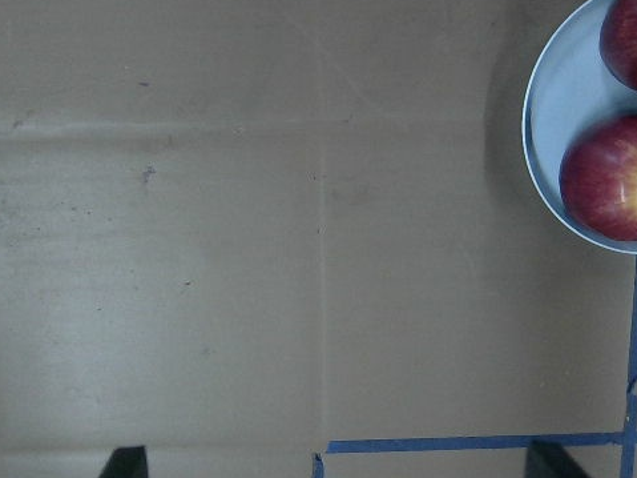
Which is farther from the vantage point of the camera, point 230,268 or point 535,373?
point 535,373

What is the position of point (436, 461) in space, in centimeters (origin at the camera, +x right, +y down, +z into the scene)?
(9.0, 17.0, 47.7)

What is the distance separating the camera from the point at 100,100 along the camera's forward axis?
414 millimetres

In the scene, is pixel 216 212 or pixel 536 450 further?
pixel 216 212

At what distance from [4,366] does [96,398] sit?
0.230ft

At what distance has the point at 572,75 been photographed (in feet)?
1.401

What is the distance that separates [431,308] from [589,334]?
0.121 meters

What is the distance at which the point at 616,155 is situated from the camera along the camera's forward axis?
380 mm

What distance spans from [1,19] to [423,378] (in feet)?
1.272

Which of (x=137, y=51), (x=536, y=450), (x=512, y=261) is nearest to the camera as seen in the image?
(x=536, y=450)

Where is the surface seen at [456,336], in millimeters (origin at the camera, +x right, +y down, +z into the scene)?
(102, 72, 461)

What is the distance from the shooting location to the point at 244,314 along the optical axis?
0.446 meters

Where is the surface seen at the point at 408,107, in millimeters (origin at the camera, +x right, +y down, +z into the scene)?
(62, -91, 430)

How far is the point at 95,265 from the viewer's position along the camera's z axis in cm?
43.2

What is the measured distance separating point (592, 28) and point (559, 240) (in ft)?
0.476

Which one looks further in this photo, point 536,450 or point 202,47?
point 202,47

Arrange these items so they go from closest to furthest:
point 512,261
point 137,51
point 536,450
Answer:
point 536,450, point 137,51, point 512,261

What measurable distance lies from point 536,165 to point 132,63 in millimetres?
285

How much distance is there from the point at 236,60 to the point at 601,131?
0.239 meters

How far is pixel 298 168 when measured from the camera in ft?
1.416

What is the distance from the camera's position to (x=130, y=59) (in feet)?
1.347

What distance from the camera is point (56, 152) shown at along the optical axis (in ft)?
1.369

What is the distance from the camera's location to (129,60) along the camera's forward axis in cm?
41.1
